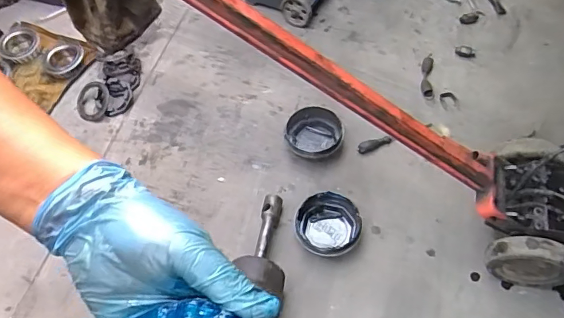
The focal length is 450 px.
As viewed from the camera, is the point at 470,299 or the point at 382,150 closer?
the point at 470,299

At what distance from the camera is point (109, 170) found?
286 mm

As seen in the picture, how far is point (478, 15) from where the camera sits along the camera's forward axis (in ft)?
5.03

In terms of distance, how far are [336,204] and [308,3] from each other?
28.16 inches

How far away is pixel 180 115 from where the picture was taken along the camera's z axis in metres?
1.39

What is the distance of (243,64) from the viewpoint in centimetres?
147.9

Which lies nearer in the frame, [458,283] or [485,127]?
[458,283]

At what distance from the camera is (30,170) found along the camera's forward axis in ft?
0.90

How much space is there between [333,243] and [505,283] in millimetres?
406

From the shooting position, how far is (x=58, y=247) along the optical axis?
0.919 feet

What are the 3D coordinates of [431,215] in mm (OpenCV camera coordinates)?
(377, 143, 1145)

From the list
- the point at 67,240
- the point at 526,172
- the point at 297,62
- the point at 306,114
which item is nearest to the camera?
the point at 67,240

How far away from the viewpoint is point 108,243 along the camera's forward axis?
0.26m

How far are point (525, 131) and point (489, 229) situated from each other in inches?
13.76

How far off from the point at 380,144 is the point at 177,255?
1.07m

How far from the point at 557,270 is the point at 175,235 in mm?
956

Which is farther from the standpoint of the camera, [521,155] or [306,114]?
[306,114]

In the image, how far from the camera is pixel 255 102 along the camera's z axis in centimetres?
141.0

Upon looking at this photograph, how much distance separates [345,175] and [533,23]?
875 millimetres

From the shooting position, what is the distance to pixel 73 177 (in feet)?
0.92

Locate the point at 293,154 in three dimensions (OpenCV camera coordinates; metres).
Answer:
(0.031, -0.012, 1.274)

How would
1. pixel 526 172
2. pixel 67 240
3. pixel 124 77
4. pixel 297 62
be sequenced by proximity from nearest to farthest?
pixel 67 240
pixel 297 62
pixel 526 172
pixel 124 77

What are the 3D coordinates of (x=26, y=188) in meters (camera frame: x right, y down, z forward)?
(-0.156, 0.018, 0.276)
